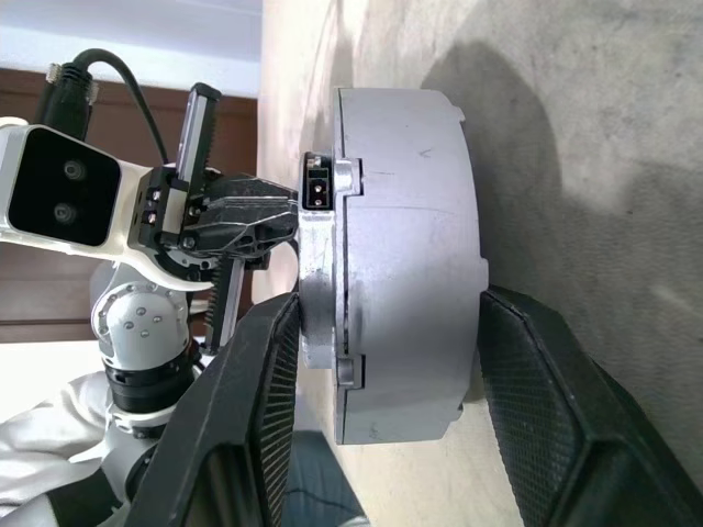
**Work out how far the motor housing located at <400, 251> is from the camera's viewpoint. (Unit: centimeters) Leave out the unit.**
8.4

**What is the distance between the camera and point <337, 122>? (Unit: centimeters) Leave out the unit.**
10.0

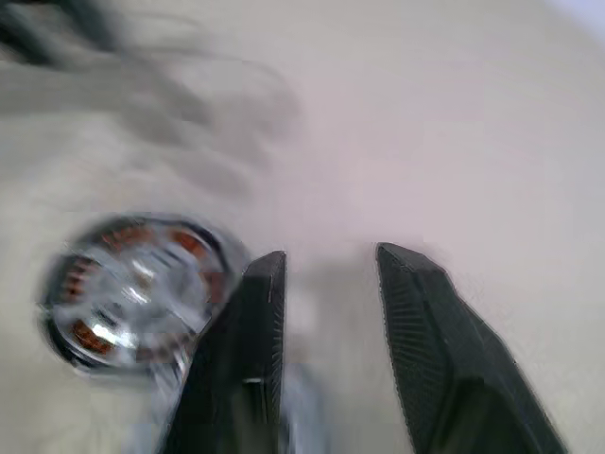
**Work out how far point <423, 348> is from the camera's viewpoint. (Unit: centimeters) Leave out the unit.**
6.7

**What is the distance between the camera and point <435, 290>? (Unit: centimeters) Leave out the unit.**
7.2

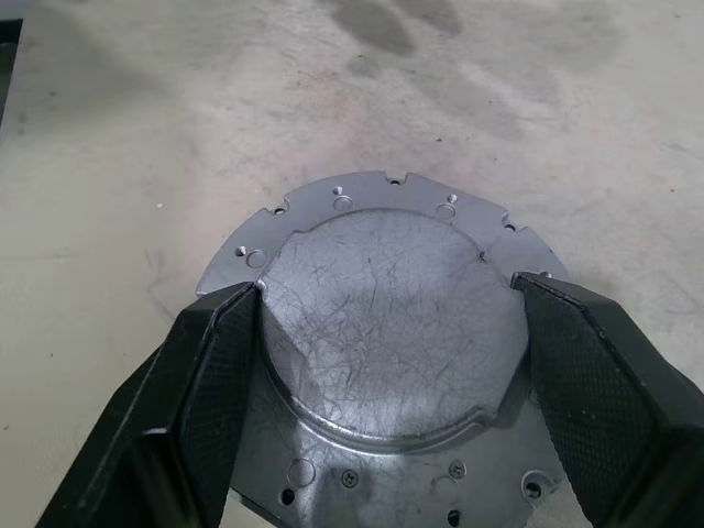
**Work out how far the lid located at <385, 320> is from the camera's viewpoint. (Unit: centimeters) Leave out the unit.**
9.5

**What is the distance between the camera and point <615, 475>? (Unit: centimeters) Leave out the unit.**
6.4

